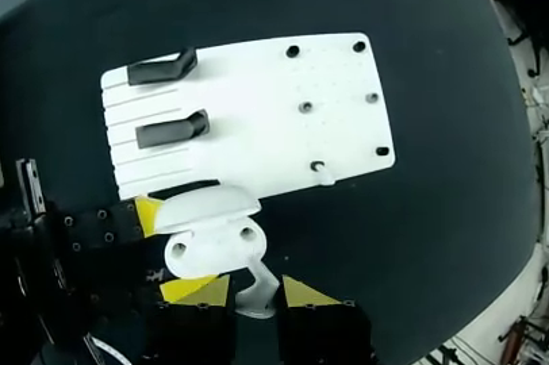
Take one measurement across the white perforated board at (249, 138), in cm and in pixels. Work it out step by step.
Real span ≈ 15.9 cm
Edges: (234, 43), (259, 197)
Span in the image = √((259 − 234)² + (197 − 43)²) = 156 px
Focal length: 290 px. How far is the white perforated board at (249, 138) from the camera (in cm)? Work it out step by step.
Distance from the camera = focal length × real span / span in the image = 290 × 15.9 / 156 = 29.6 cm
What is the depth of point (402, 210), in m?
0.32
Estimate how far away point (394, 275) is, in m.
0.32
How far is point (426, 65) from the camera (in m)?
0.31
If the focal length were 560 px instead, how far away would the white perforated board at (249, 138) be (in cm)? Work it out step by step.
Distance from the camera = focal length × real span / span in the image = 560 × 15.9 / 156 = 57.1 cm
